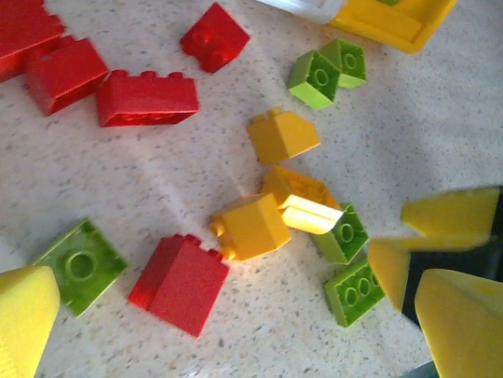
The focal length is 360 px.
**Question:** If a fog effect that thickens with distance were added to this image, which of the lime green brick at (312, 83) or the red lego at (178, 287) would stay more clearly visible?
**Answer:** the red lego

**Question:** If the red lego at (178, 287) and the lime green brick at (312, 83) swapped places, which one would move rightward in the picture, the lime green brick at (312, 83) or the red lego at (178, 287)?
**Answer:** the red lego

